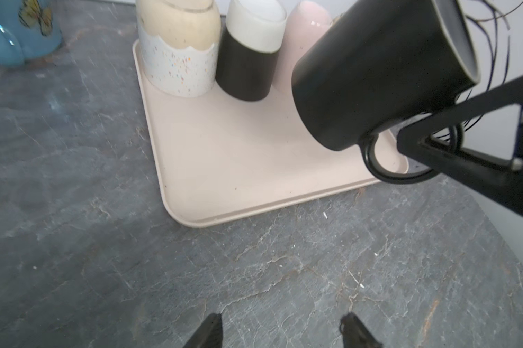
If this image were projected onto a thin screen and watched from behind the screen, would the white speckled mug near [178, 10] appear to the right or left of the matte black cylindrical mug near [390, 66]?
a. right
b. left

a

A crop window is centered on the white speckled mug near [178, 10]. To re-center it on the matte black cylindrical mug near [390, 66], which way should it slide, right or left?
a. right
b. left

a

If the picture were flipped upside down, would the matte black cylindrical mug near [390, 66] be above the white speckled mug near [178, 10]?
a. no
b. yes

b

